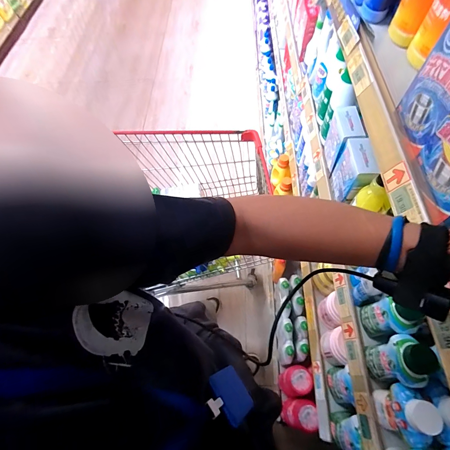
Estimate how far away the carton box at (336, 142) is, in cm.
73.7
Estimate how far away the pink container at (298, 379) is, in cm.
107.1
